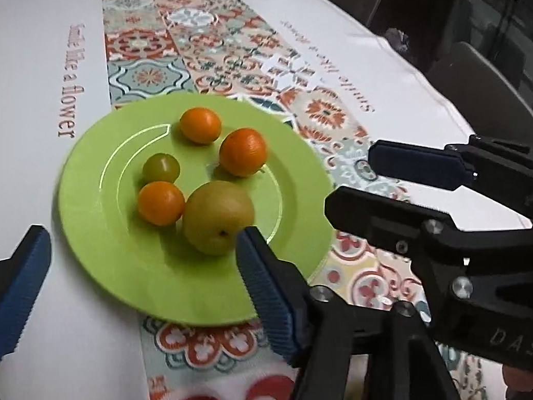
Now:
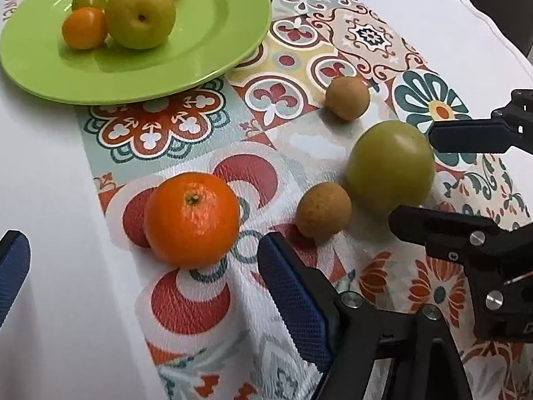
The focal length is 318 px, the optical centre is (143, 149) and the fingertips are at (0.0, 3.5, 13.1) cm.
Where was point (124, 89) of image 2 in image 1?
[190, 309]
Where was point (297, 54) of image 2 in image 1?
[343, 269]
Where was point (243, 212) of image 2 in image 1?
out of view
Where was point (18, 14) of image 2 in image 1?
[80, 148]
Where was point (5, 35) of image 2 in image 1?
[65, 177]
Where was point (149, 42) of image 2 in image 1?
[220, 252]
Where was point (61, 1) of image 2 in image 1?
[128, 142]
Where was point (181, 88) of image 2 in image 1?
[244, 320]
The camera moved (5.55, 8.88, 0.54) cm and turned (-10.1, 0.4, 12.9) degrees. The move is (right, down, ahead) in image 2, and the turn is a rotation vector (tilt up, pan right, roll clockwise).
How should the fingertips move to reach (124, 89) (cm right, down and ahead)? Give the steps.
In image 1: (190, 309)
Lens distortion: too large to triangulate
Estimated depth ≈ 18.0 cm
Right of the camera = (x − centre x) × depth ÷ focal length = (124 − 143) × 18.0 ÷ 318 = -1.1 cm
Down from the camera = (y − centre y) × depth ÷ focal length = (89 − 149) × 18.0 ÷ 318 = -3.4 cm
From the fingertips = (right, down, depth) − fingertips = (-1.1, -3.4, 18.0) − (0.0, 3.5, 13.1) = (-1.1, -6.9, 4.9) cm
If I closed now, would that point be between the fingertips? no
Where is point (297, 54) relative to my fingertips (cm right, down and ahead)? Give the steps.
In image 1: (343, 269)
Lens distortion: too large to triangulate
Estimated depth ≈ 20.3 cm
Right of the camera ≈ 11.1 cm
Down from the camera ≈ -6.8 cm
From the fingertips = (right, down, depth) − fingertips = (11.1, -6.8, 20.3) − (0.0, 3.5, 13.1) = (11.1, -10.3, 7.2) cm
If I closed now, would that point be between the fingertips? no
